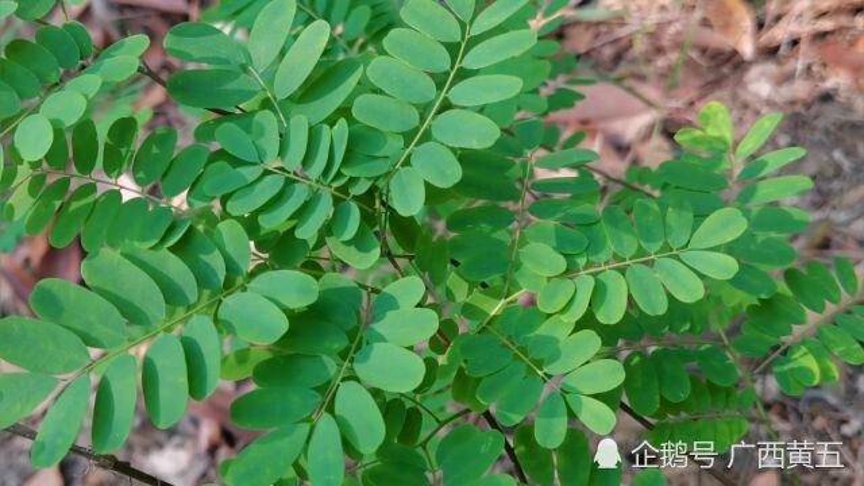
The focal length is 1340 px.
Which is farther out, the spot at (157, 389) or the spot at (575, 247)?
the spot at (575, 247)

Give the depth of the green leaflet at (115, 404) relative to the camera. Use cm. No need to be exact. Spell it out.
thirty-two centimetres

How far apart, point to point, are the green leaflet at (115, 404) and the spot at (454, 120) in cm? No need to be exact. Spell it out.
eleven centimetres

How long would a straight line from the spot at (61, 340) to the spot at (575, 247) be in cm? No need to be exact. Spell it out.
fourteen centimetres

Would the spot at (454, 120) be more than 50 centimetres from the camera in this shot? Answer yes or no.
no

